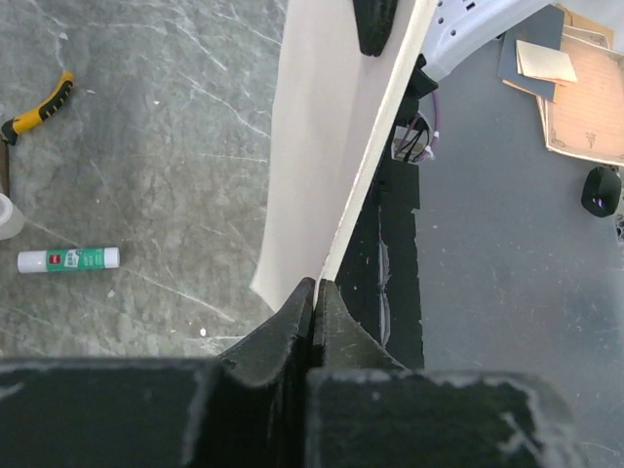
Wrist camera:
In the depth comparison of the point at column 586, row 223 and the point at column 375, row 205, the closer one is the point at column 375, row 205.
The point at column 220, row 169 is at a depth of 494 millimeters.
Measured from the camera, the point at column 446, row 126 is 618 millimeters away.
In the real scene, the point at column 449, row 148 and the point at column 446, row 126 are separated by 37 millimeters, point to point.
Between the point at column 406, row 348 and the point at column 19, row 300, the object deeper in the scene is the point at column 406, row 348.
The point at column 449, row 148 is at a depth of 607 millimeters.
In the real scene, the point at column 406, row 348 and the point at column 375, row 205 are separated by 181 millimeters, point to point.
